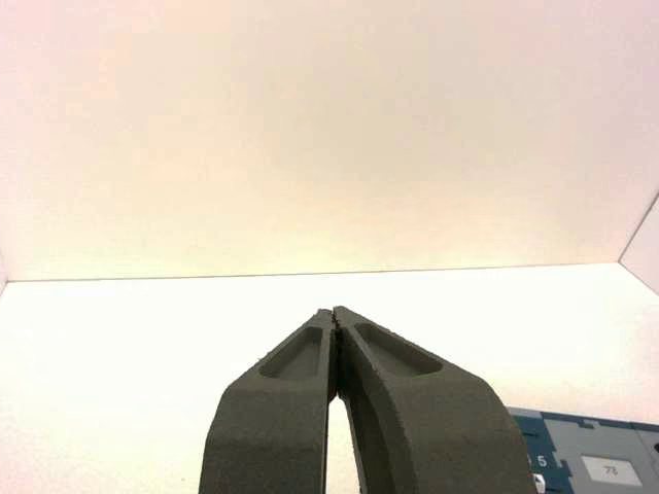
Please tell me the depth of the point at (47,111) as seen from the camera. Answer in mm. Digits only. 529
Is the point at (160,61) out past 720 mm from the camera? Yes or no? no
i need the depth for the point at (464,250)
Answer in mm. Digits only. 823
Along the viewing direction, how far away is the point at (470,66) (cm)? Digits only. 63.8
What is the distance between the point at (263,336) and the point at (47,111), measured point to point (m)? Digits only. 0.398
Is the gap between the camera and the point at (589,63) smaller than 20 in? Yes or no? no
